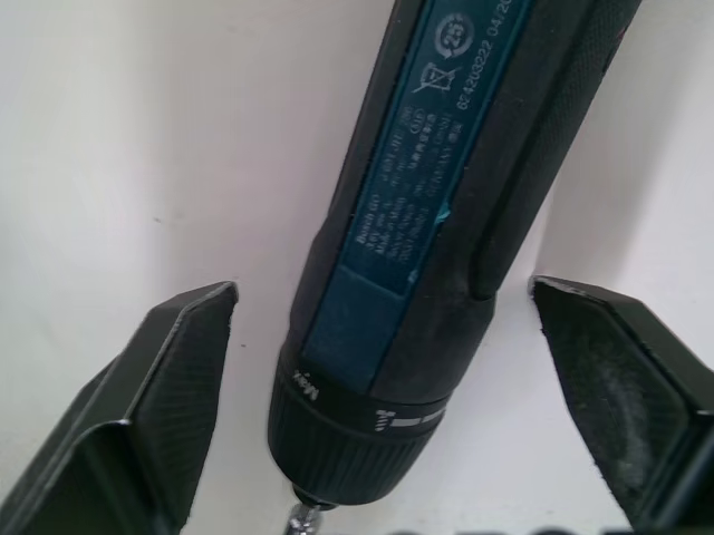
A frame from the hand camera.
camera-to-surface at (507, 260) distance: 8.1 centimeters.
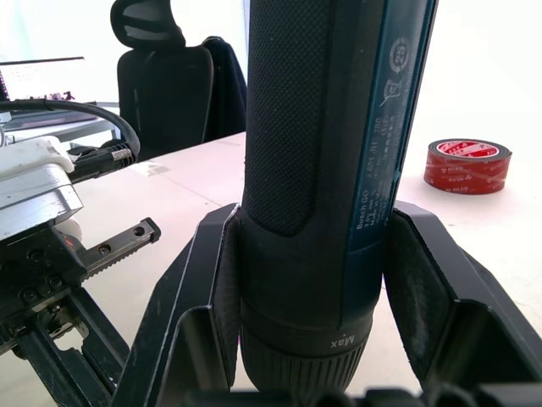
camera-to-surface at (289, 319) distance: 7.9 centimeters.
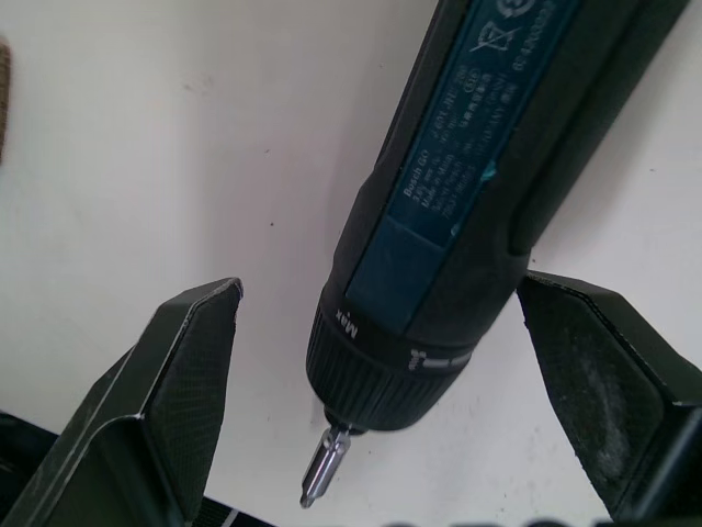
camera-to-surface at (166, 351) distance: 6.7 centimeters.
